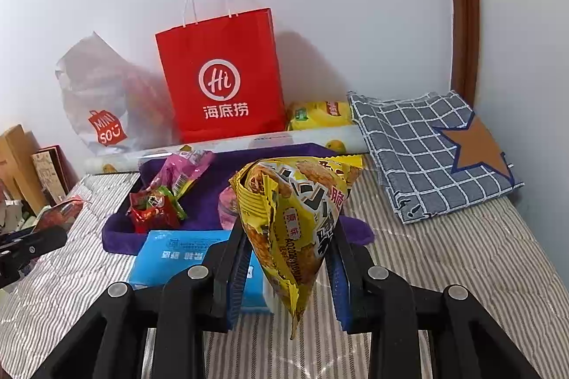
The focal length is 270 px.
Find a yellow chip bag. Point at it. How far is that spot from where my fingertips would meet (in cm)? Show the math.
Where the fingertips would meet: pixel (290, 227), depth ≈ 12.9 cm
Yellow chip bag: pixel (288, 199), depth ≈ 8.3 cm
Forward = object depth - fingertip depth = 8.3 - 12.9 = -4.6 cm
Right of the fingertips ≈ -0.1 cm
Down from the fingertips ≈ -2.2 cm
Straight-line distance = sqrt(forward^2 + right^2 + down^2) = sqrt((-4.6)^2 + (-0.1)^2 + (-2.2)^2) = 5.1 cm
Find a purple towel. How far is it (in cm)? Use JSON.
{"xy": [121, 239], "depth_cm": 31.8}
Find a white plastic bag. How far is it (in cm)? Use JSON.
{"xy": [116, 105], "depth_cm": 47.0}
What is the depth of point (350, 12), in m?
0.54
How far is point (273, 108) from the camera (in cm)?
51.8
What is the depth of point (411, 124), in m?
0.48
